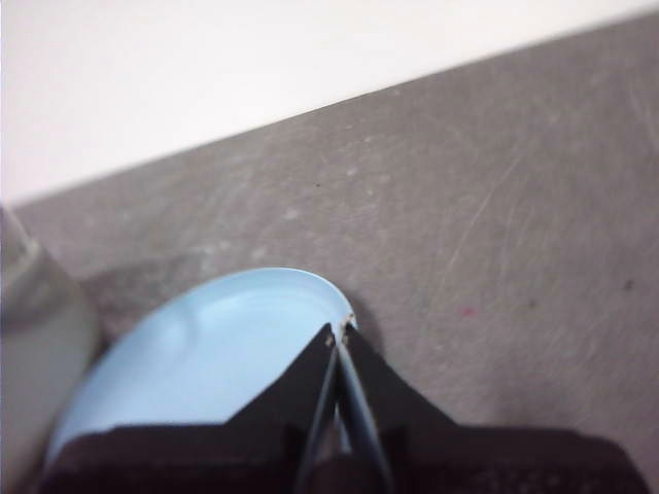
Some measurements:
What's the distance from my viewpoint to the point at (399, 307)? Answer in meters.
0.31 m.
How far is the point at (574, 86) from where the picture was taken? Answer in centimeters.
50 cm.
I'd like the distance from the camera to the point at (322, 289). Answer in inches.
13 in.
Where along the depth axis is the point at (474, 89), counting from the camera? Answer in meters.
0.59 m.
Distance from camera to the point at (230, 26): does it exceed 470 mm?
Yes.
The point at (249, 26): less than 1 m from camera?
Yes.
